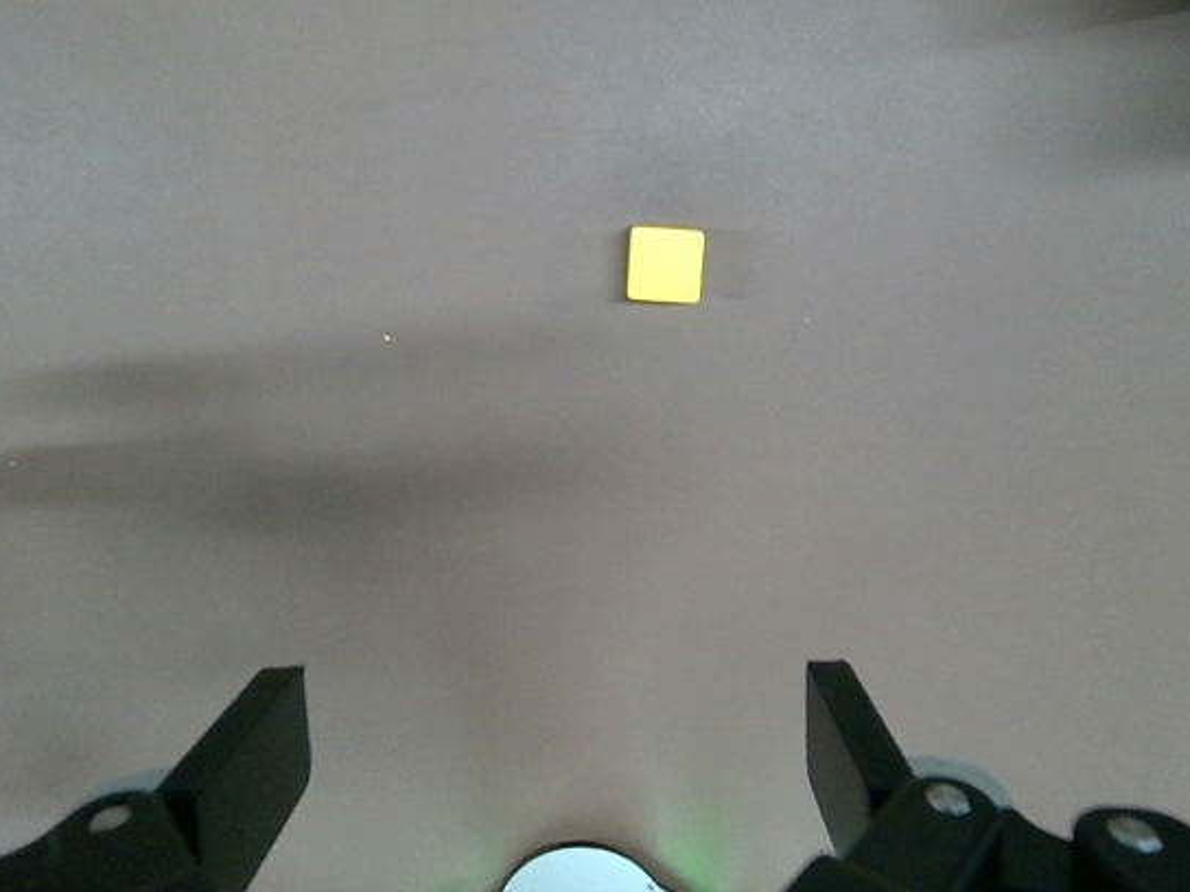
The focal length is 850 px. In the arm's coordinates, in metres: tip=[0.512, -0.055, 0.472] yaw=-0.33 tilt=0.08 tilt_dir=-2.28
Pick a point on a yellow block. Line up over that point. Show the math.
Yellow block: at (663, 256)
Where the gripper would land: (611, 329)
Offset right in the image ~ 0.037 m
Offset up in the image ~ 0.057 m
Image right, in the arm's axes = (cos(yaw), sin(yaw)) = (cos(-0.33), sin(-0.33)) = (0.946, -0.324)
Image up, in the arm's axes = (-sin(yaw), cos(yaw)) = (0.324, 0.946)
Move = offset right * image right + offset up * image up = 0.037 * (0.946, -0.324) + 0.057 * (0.324, 0.946) = (0.053, 0.042) m
Target = tip + move = (0.512, -0.055) + (0.053, 0.042) = (0.565, -0.013) m
Distance to move = sqrt(0.053**2 + 0.042**2) = 0.068 m
Lined up before the move (within 0.02 m)? 0.068 >= 0.02, so no
